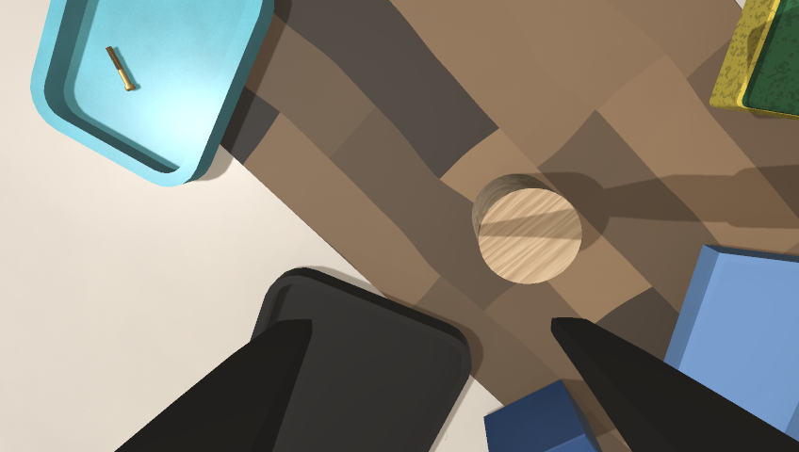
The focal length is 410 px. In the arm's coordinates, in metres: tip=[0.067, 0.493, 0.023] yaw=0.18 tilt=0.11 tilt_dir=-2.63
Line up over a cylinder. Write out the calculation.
Cylinder: pixel (525, 229)
Going straight down, the gripper lands at: (434, 212)
Error right in the image ≈ 0.038 m
Error up in the image ≈ 0.003 m
Image right, in the arm's axes = (cos(yaw), sin(yaw)) = (cos(0.18), sin(0.18)) = (0.984, 0.179)
Image up, in the arm's axes = (-sin(yaw), cos(yaw)) = (-0.179, 0.984)
Move = error right × image right + error up × image up = 0.038 × (0.984, 0.179) + 0.003 × (-0.179, 0.984) = (0.037, 0.010) m
Target = tip + move = (0.067, 0.493) + (0.037, 0.010) = (0.104, 0.503) m
Distance to move = √(0.037² + 0.010²) = 0.038 m
Lined up to begin with (within 0.02 m)? 0.038 ≥ 0.02, so no
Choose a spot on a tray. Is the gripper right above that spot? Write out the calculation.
Tray: pixel (365, 368)
Going straight down, the gripper lands at: (434, 212)
Error right in the image ≈ -0.039 m
Error up in the image ≈ -0.096 m
Image right, in the arm's axes = (cos(yaw), sin(yaw)) = (cos(0.18), sin(0.18)) = (0.984, 0.179)
Image up, in the arm's axes = (-sin(yaw), cos(yaw)) = (-0.179, 0.984)
Move = error right × image right + error up × image up = -0.039 × (0.984, 0.179) + (-0.096) × (-0.179, 0.984) = (-0.021, -0.101) m
Target = tip + move = (0.067, 0.493) + (-0.021, -0.101) = (0.046, 0.392) m
Distance to move = √((-0.021)² + (-0.101)²) = 0.103 m
Lined up (within 0.02 m)? 0.103 ≥ 0.02, so no
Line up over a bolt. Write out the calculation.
Bolt: pixel (121, 70)
Going straight down, the gripper lands at: (434, 212)
Error right in the image ≈ -0.157 m
Error up in the image ≈ 0.070 m
Image right, in the arm's axes = (cos(yaw), sin(yaw)) = (cos(0.18), sin(0.18)) = (0.984, 0.179)
Image up, in the arm's axes = (-sin(yaw), cos(yaw)) = (-0.179, 0.984)
Move = error right × image right + error up × image up = -0.157 × (0.984, 0.179) + 0.070 × (-0.179, 0.984) = (-0.167, 0.041) m
Target = tip + move = (0.067, 0.493) + (-0.167, 0.041) = (-0.100, 0.534) m
Distance to move = √((-0.167)² + 0.041²) = 0.172 m
Lined up to begin with (within 0.02 m)? 0.172 ≥ 0.02, so no
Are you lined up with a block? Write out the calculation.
Block: pixel (541, 424)
Going straight down, the gripper lands at: (434, 212)
Error right in the image ≈ 0.060 m
Error up in the image ≈ -0.107 m
Image right, in the arm's axes = (cos(yaw), sin(yaw)) = (cos(0.18), sin(0.18)) = (0.984, 0.179)
Image up, in the arm's axes = (-sin(yaw), cos(yaw)) = (-0.179, 0.984)
Move = error right × image right + error up × image up = 0.060 × (0.984, 0.179) + (-0.107) × (-0.179, 0.984) = (0.078, -0.095) m
Target = tip + move = (0.067, 0.493) + (0.078, -0.095) = (0.145, 0.398) m
Distance to move = √(0.078² + (-0.095)²) = 0.123 m
Lined up (within 0.02 m)? 0.123 ≥ 0.02, so no
